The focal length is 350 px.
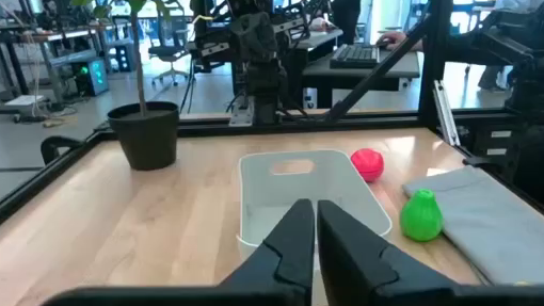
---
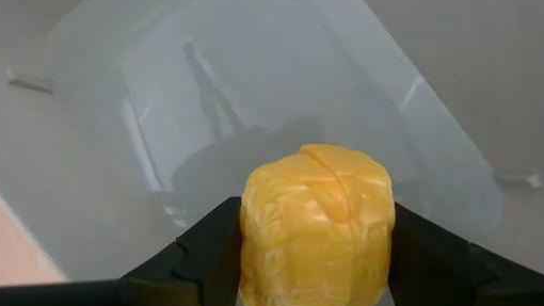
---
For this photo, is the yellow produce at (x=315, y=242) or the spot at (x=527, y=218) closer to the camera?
the yellow produce at (x=315, y=242)
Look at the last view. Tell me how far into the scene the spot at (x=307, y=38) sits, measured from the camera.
13.7 centimeters
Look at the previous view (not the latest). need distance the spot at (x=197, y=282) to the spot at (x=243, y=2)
42.7 centimeters
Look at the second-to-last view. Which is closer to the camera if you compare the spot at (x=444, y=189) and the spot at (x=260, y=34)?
the spot at (x=444, y=189)
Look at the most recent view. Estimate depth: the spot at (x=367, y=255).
8.1 centimeters
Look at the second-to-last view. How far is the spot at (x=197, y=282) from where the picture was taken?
35.3 centimeters
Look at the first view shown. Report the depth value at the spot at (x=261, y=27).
54.5 centimeters
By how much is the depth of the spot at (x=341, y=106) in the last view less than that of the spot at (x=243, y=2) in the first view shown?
42.3 centimeters
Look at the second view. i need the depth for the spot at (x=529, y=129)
13.3 centimeters
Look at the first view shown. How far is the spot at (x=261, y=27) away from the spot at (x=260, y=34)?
1.1 centimeters
